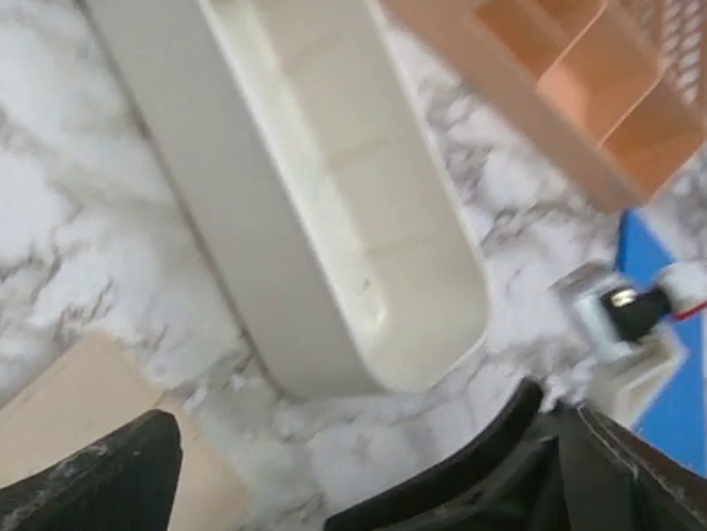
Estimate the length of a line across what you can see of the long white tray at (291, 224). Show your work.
Real size ≈ 12.1 cm
Edge pixels: (170, 174), (395, 64)
Size in pixels = √((395 − 170)² + (174 − 64)²) = 250 px
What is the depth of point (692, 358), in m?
0.71
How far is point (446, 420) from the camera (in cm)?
48.1
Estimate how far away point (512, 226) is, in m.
0.56
